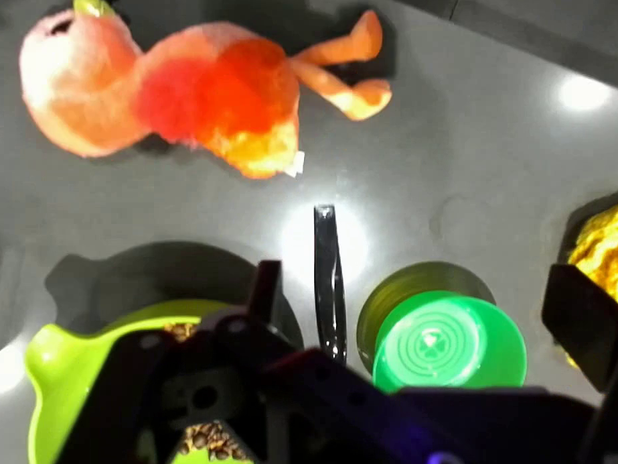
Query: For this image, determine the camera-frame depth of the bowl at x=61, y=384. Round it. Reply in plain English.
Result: Approximately 0.32 metres.
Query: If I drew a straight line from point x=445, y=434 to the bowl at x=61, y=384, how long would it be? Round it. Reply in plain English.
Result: 0.32 metres or so.
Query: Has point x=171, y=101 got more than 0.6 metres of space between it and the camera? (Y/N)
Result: N
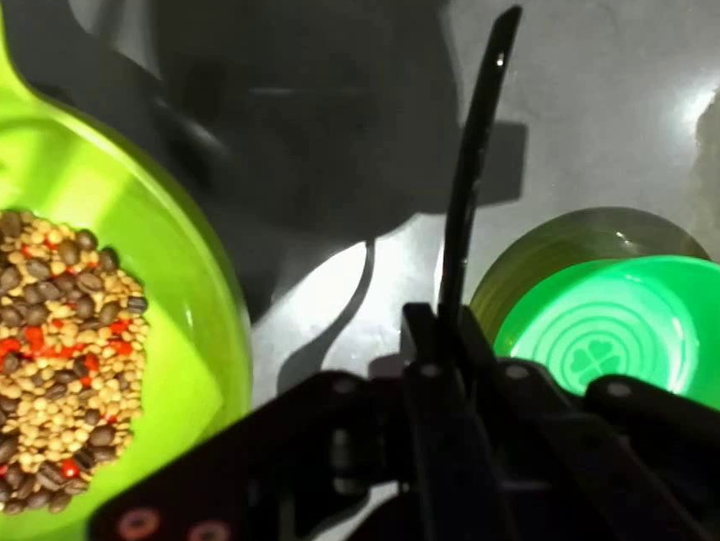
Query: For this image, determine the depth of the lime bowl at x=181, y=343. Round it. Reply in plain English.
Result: Approximately 0.26 metres.
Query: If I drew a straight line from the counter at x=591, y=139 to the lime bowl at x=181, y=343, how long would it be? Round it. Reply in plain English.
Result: 0.20 metres or so.
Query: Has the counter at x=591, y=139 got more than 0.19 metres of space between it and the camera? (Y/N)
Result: Y
